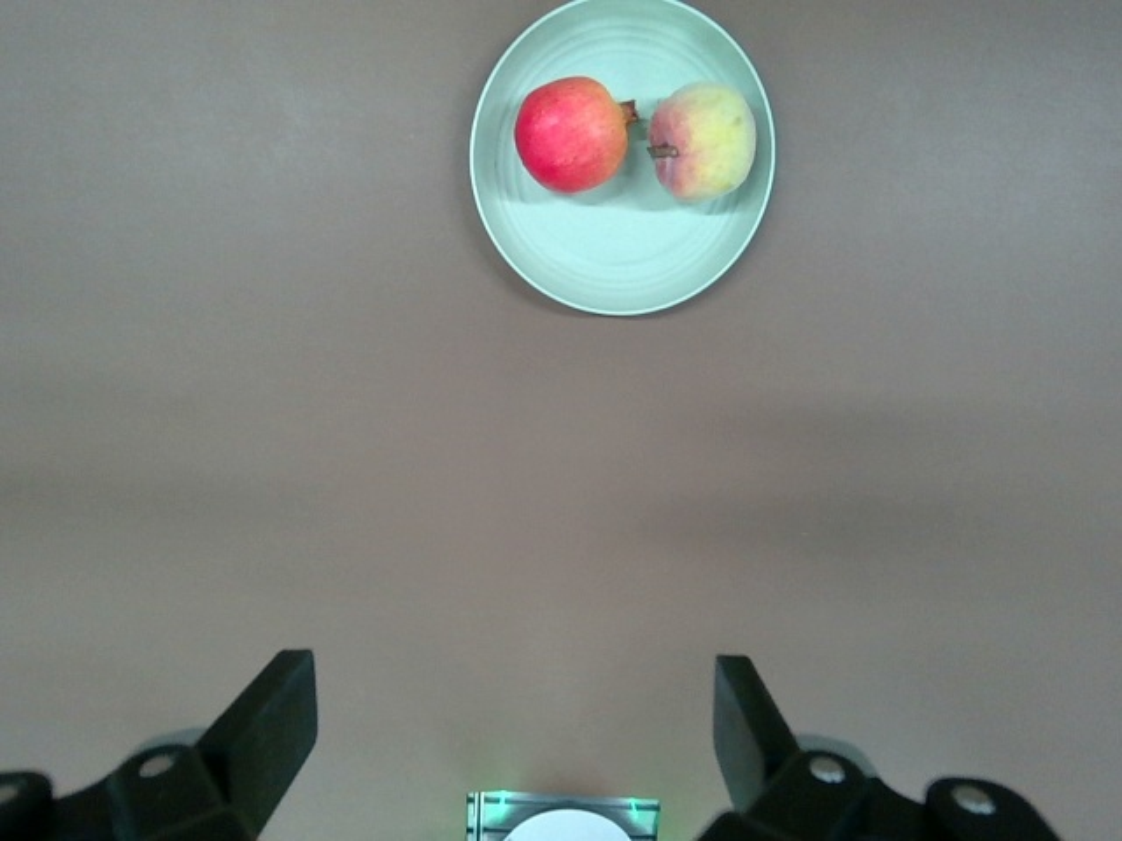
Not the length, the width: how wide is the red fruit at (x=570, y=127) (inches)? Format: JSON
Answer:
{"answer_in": 3}
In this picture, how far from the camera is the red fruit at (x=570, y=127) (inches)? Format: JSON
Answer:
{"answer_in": 18}
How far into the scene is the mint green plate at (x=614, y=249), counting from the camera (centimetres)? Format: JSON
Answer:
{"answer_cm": 53}
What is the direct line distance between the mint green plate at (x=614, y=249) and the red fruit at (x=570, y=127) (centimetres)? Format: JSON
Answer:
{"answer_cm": 11}
